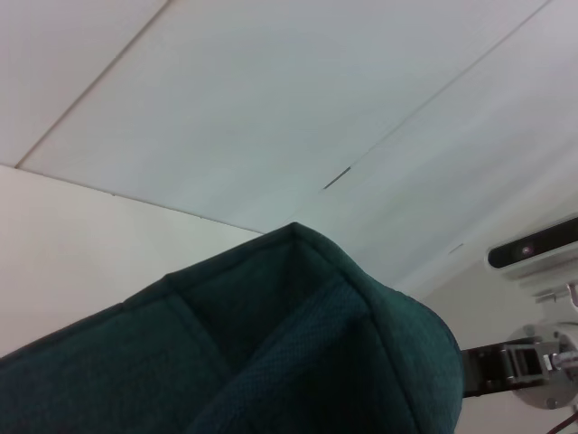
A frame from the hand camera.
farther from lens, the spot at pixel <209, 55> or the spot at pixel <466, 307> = The spot at pixel <466, 307>.
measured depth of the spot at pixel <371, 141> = 67.1 cm.
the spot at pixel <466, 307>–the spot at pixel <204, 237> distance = 133.5 cm.
